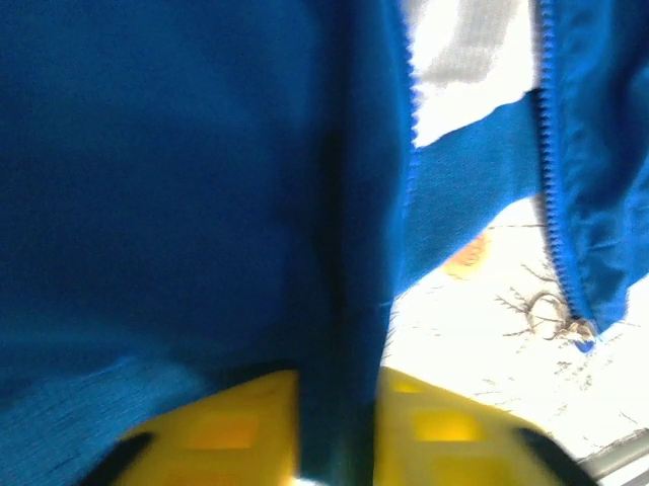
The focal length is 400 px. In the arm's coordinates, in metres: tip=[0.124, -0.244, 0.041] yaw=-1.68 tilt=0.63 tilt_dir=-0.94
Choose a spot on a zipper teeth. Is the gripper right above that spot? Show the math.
Zipper teeth: pixel (549, 103)
Spot straight below the gripper: (305, 366)
Error right in the image ≈ 0.101 m
Error up in the image ≈ 0.085 m
Image right, in the arm's axes = (cos(yaw), sin(yaw)) = (cos(-1.68), sin(-1.68)) = (-0.109, -0.994)
Image up, in the arm's axes = (-sin(yaw), cos(yaw)) = (0.994, -0.109)
Move = error right × image right + error up × image up = 0.101 × (-0.109, -0.994) + 0.085 × (0.994, -0.109) = (0.073, -0.110) m
New position = tip + move = (0.124, -0.244) + (0.073, -0.110) = (0.197, -0.354) m
Length of the move = √(0.073² + (-0.110)²) = 0.132 m
Lined up (within 0.02 m)? 0.132 ≥ 0.02, so no
